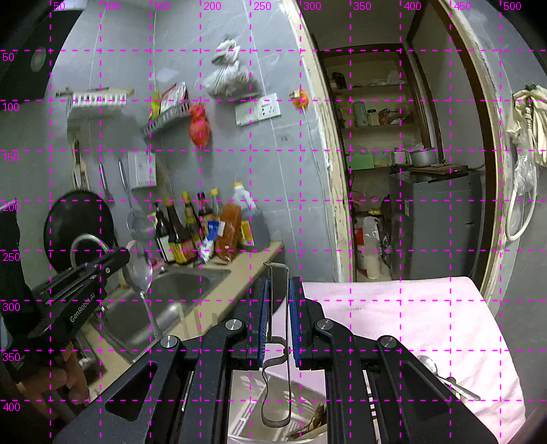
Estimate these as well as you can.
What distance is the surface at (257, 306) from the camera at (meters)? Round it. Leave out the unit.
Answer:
0.09
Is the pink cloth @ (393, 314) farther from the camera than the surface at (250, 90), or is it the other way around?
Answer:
surface at (250, 90)
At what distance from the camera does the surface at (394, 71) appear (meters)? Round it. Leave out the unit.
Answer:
1.28
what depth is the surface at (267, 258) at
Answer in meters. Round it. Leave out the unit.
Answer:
0.70
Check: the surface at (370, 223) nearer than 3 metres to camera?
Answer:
yes
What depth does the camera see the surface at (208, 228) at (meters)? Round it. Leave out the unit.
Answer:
0.84
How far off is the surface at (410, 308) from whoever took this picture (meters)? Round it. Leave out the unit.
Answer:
0.33
